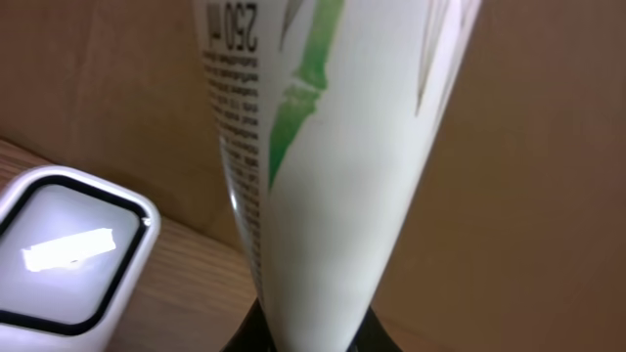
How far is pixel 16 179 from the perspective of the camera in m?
0.194

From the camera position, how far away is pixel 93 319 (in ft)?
0.624

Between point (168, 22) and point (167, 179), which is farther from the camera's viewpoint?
point (167, 179)

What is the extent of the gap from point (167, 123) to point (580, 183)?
32.7 cm

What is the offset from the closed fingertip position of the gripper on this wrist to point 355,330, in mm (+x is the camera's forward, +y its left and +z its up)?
(-35, -9, 6)

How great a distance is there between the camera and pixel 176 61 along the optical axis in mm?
220

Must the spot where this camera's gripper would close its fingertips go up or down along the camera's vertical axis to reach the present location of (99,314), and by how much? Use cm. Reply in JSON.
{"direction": "down", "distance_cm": 5.1}

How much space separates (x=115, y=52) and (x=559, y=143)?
0.318 meters

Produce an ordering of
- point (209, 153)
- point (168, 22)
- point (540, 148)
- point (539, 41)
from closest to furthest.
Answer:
point (539, 41) < point (168, 22) < point (540, 148) < point (209, 153)

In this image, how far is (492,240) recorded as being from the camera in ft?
0.940

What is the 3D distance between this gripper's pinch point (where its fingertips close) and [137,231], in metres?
0.172

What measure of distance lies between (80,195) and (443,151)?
0.832ft

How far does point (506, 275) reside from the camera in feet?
1.065

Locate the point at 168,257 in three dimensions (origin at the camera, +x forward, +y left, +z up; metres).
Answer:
(0.302, 0.135, -0.079)

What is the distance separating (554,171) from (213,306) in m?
0.310

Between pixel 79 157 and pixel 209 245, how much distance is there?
0.485 feet

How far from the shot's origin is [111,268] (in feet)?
0.668

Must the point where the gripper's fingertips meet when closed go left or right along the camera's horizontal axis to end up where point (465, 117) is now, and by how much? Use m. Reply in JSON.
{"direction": "right", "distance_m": 0.106}

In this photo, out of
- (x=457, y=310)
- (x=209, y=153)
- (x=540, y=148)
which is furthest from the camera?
(x=457, y=310)

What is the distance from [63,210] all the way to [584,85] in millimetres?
337

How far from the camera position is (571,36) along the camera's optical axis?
179 mm

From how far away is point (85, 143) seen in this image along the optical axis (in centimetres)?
28.1

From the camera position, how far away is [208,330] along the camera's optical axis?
28.4 cm

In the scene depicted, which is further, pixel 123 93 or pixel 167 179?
pixel 167 179

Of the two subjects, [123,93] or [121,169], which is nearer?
[123,93]

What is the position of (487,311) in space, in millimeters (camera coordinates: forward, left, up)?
(377, -212, -164)

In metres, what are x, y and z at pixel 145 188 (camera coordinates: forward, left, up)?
(0.305, 0.159, -0.013)
